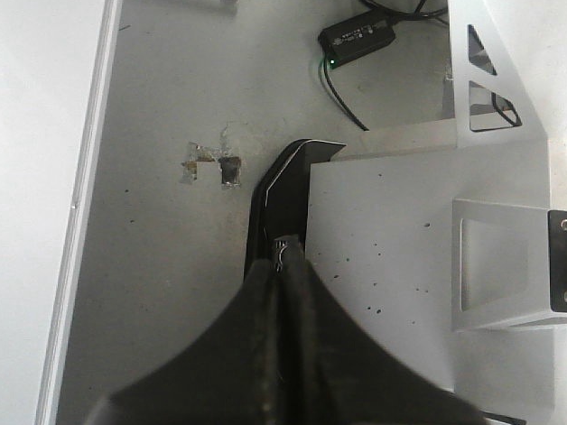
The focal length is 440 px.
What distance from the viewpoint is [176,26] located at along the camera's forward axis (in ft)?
3.464

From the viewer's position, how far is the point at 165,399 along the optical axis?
0.196 ft

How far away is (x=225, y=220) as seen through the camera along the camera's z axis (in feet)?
3.418

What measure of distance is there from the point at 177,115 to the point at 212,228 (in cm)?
27.8

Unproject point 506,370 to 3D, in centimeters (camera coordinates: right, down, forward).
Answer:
(23.1, 16.3, 46.9)

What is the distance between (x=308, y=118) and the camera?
3.684 feet

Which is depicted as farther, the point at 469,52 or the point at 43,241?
the point at 469,52

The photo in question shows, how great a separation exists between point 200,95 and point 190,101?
29mm

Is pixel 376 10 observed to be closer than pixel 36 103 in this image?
No

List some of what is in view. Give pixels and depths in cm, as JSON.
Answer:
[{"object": "grey floor", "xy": [167, 266], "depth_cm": 99.5}]

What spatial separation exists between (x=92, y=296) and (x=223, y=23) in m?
0.710

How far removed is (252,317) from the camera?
94 mm

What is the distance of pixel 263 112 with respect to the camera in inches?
43.04

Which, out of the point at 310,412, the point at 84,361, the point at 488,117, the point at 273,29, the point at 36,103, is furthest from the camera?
the point at 273,29

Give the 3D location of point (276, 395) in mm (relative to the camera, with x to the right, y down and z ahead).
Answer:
(-1, 30, 75)

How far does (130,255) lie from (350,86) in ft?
2.272

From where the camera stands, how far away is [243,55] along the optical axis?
3.590 ft

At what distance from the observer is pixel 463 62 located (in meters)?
0.440
